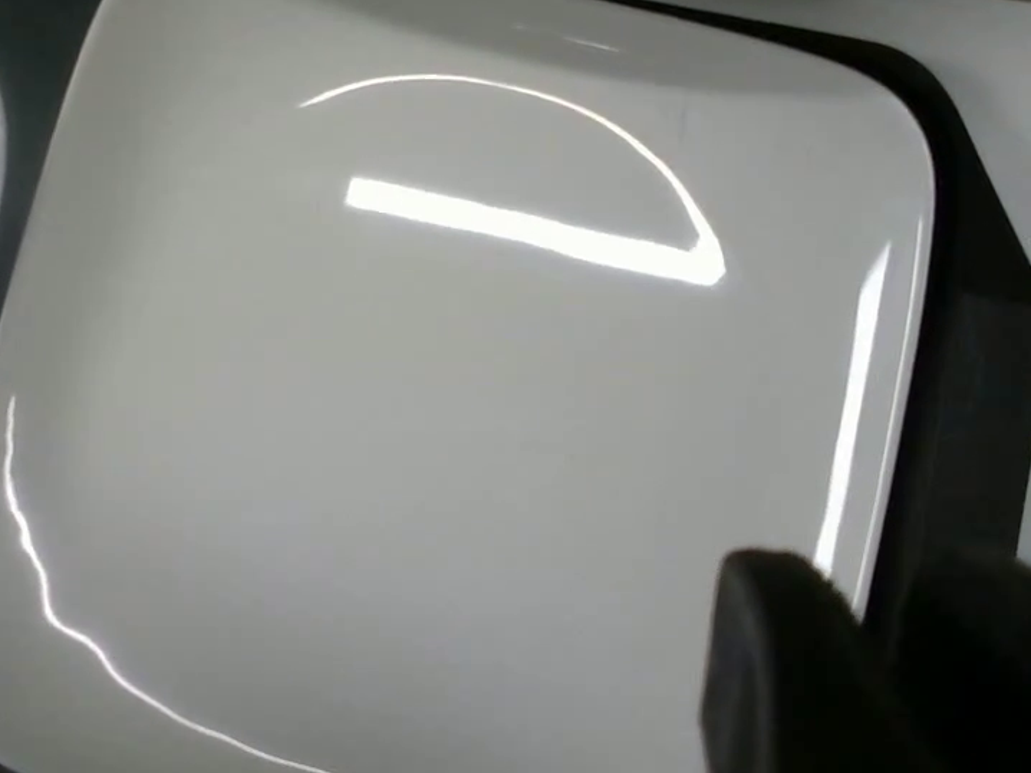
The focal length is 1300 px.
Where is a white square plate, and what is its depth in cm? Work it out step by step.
Pixel: (461, 326)
Edges: (2, 327), (881, 512)
Span in pixels = √((881 - 2)² + (512 - 327)²) = 898 px
True span ≈ 24.1 cm
Distance = focal length · true span / span in pixels = 1300 · 24.1 / 898 = 34.9 cm
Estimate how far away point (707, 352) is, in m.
0.36
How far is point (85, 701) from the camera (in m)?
0.35
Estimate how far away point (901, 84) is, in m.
0.37
